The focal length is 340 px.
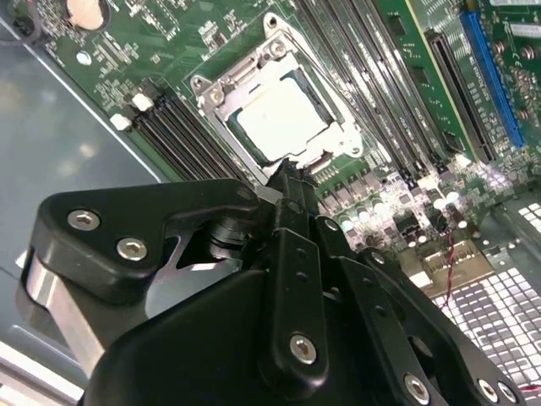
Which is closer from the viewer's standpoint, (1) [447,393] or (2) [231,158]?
(1) [447,393]

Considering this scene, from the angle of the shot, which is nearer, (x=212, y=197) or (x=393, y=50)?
(x=212, y=197)

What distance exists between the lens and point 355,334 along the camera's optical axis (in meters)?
0.08

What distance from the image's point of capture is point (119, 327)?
6.5 centimetres

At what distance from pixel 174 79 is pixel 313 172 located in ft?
0.34

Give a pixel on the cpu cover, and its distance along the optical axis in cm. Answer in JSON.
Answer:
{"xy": [221, 85], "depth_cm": 20.0}

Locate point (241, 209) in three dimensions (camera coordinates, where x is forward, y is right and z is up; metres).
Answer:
(0.105, -0.009, -0.002)

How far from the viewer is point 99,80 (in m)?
0.21

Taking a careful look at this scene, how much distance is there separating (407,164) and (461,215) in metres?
0.06

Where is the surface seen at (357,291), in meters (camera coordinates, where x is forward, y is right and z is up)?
(0.087, 0.023, -0.023)

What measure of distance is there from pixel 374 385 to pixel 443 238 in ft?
0.71

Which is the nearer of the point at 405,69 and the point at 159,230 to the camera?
the point at 159,230

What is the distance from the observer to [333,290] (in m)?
0.10

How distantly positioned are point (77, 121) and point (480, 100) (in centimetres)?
24.3

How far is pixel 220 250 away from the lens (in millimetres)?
109

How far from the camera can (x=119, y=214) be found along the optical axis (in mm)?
76

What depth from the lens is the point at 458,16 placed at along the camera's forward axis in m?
0.18

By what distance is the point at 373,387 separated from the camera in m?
0.07
